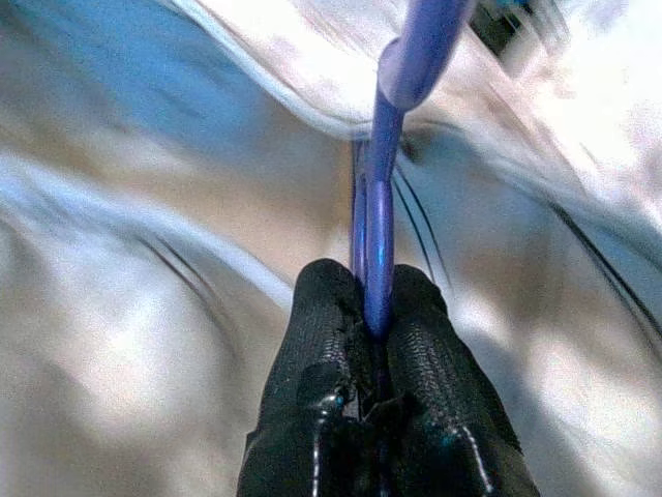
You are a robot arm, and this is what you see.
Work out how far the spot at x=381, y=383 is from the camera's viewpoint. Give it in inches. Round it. 3 inches
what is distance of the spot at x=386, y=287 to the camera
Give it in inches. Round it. 3 inches
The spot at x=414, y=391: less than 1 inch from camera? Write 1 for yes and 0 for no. 0
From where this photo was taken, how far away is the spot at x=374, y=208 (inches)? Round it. 3 inches
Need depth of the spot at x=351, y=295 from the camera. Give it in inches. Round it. 3 inches
